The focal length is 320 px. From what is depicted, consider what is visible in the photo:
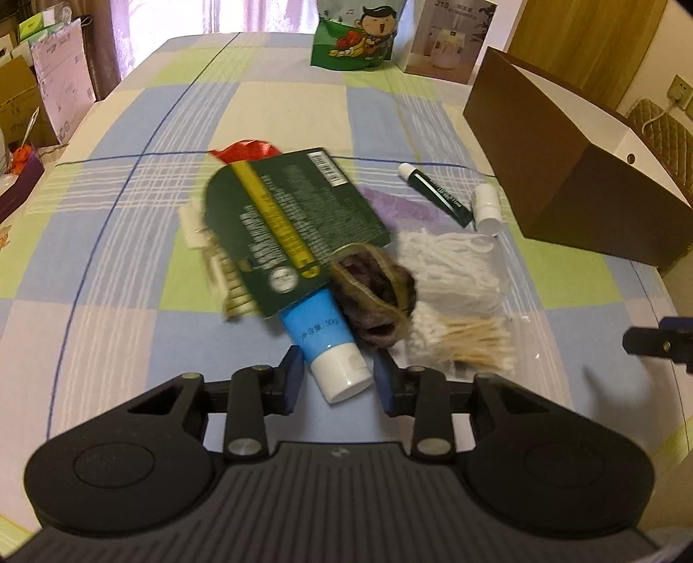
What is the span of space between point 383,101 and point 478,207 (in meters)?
0.217

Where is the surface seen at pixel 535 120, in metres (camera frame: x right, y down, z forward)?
(0.188, -0.150, 0.242)

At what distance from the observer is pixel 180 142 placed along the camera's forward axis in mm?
281

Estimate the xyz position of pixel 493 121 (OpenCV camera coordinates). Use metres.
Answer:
(0.182, -0.185, 0.322)

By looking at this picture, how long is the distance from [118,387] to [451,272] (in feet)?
0.736

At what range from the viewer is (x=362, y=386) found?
16.1 cm

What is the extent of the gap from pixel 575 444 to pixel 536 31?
0.871 metres

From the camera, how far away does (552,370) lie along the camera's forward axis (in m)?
0.199

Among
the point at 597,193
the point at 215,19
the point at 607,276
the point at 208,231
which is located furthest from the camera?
the point at 215,19

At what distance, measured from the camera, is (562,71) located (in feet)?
1.889

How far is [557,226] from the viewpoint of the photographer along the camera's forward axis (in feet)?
0.848

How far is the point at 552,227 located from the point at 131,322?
35.6cm

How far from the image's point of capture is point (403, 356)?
0.190 metres

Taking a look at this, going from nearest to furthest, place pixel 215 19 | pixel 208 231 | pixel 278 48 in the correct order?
pixel 208 231 < pixel 278 48 < pixel 215 19

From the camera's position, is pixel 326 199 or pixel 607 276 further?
pixel 607 276

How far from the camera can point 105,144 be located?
0.268 meters

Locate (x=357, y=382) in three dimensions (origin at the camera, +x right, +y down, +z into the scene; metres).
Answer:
(0.008, 0.052, 0.154)

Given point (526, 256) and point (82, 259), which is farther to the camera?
point (526, 256)

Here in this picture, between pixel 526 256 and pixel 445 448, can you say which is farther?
pixel 526 256

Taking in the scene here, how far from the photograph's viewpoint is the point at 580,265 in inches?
10.62

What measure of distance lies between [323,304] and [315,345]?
0.074 ft

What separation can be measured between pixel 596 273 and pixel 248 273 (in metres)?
0.342

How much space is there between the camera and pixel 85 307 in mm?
172
